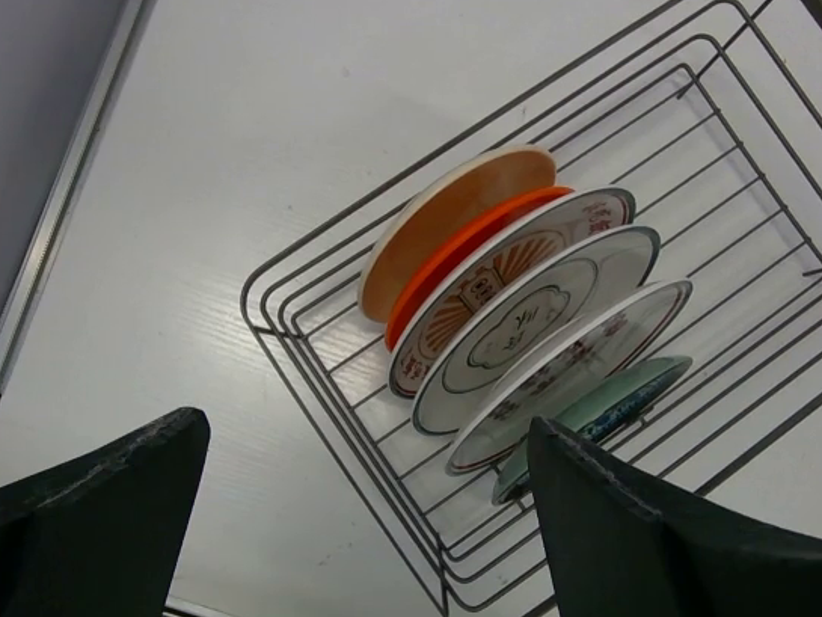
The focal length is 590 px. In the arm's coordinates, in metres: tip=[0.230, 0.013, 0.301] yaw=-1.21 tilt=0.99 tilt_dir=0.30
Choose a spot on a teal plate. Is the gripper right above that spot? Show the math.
Teal plate: at (631, 391)
Where the gripper would land: (347, 425)
Error right in the picture ≈ 0.149 m
Error up in the picture ≈ 0.019 m
Picture right, in the arm's axes = (cos(yaw), sin(yaw)) = (cos(-1.21), sin(-1.21)) = (0.353, -0.936)
Picture up, in the arm's axes = (-sin(yaw), cos(yaw)) = (0.936, 0.353)
Move = error right · picture right + error up · picture up = 0.149 · (0.353, -0.936) + 0.019 · (0.936, 0.353) = (0.070, -0.133) m
Target = tip + move = (0.230, 0.013) + (0.070, -0.133) = (0.300, -0.120) m
Distance to move = √(0.070² + (-0.133)²) = 0.150 m
Lined up (within 0.02 m)? 0.150 ≥ 0.02, so no
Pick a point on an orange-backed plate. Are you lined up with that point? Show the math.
Orange-backed plate: at (499, 174)
Where the gripper would land: (347, 425)
Error right in the picture ≈ 0.079 m
Error up in the picture ≈ 0.136 m
Picture right, in the arm's axes = (cos(yaw), sin(yaw)) = (cos(-1.21), sin(-1.21)) = (0.353, -0.936)
Picture up, in the arm's axes = (-sin(yaw), cos(yaw)) = (0.936, 0.353)
Move = error right · picture right + error up · picture up = 0.079 · (0.353, -0.936) + 0.136 · (0.936, 0.353) = (0.155, -0.026) m
Target = tip + move = (0.230, 0.013) + (0.155, -0.026) = (0.385, -0.013) m
Distance to move = √(0.155² + (-0.026)²) = 0.157 m
Lined up (within 0.02 m)? 0.157 ≥ 0.02, so no
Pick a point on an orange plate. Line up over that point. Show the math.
Orange plate: at (480, 230)
Where the gripper would land: (347, 425)
Error right in the picture ≈ 0.064 m
Error up in the picture ≈ 0.098 m
Picture right, in the arm's axes = (cos(yaw), sin(yaw)) = (cos(-1.21), sin(-1.21)) = (0.353, -0.936)
Picture up, in the arm's axes = (-sin(yaw), cos(yaw)) = (0.936, 0.353)
Move = error right · picture right + error up · picture up = 0.064 · (0.353, -0.936) + 0.098 · (0.936, 0.353) = (0.114, -0.025) m
Target = tip + move = (0.230, 0.013) + (0.114, -0.025) = (0.344, -0.012) m
Distance to move = √(0.114² + (-0.025)²) = 0.117 m
Lined up to begin with (within 0.02 m)? 0.117 ≥ 0.02, so no
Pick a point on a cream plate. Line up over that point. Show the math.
Cream plate: at (596, 346)
Where the gripper would land: (347, 425)
Error right in the picture ≈ 0.134 m
Error up in the picture ≈ 0.044 m
Picture right, in the arm's axes = (cos(yaw), sin(yaw)) = (cos(-1.21), sin(-1.21)) = (0.353, -0.936)
Picture up, in the arm's axes = (-sin(yaw), cos(yaw)) = (0.936, 0.353)
Move = error right · picture right + error up · picture up = 0.134 · (0.353, -0.936) + 0.044 · (0.936, 0.353) = (0.088, -0.110) m
Target = tip + move = (0.230, 0.013) + (0.088, -0.110) = (0.318, -0.097) m
Distance to move = √(0.088² + (-0.110)²) = 0.141 m
Lined up to begin with (within 0.02 m)? 0.141 ≥ 0.02, so no
